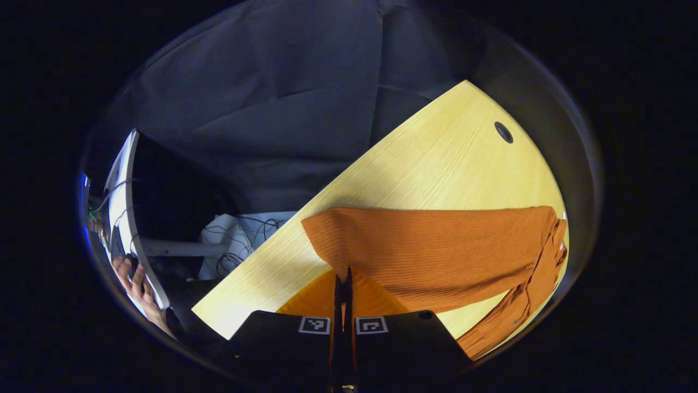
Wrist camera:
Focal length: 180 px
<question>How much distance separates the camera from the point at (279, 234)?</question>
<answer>16.2 centimeters</answer>
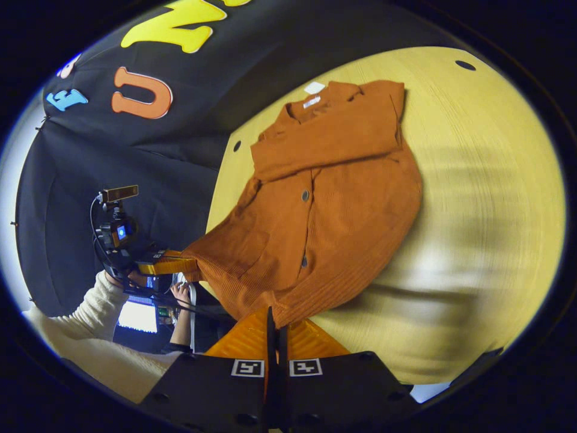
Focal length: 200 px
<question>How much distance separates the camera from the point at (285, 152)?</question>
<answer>41.1 centimeters</answer>
